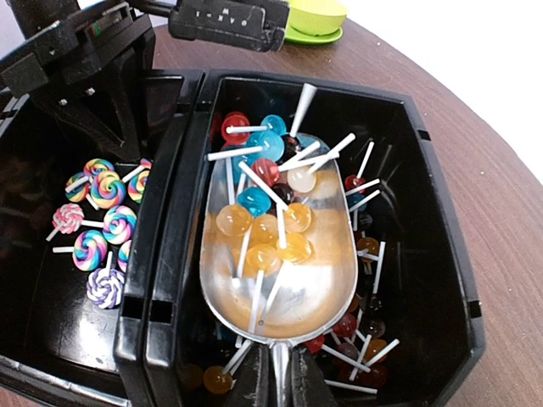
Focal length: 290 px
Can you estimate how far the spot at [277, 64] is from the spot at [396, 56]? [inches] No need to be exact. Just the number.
10
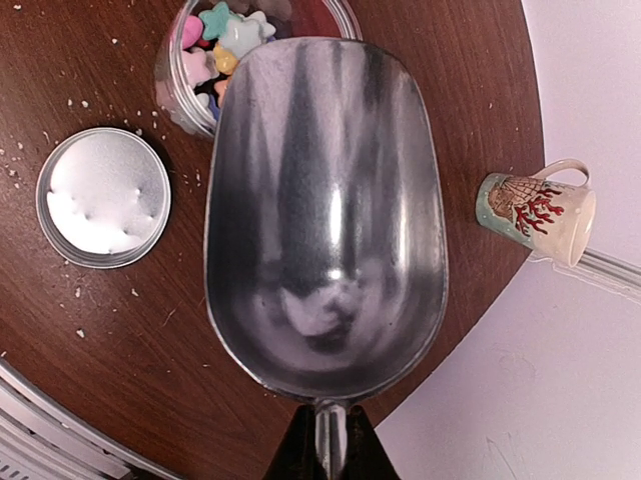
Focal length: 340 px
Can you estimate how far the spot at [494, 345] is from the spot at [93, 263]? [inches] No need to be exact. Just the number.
24
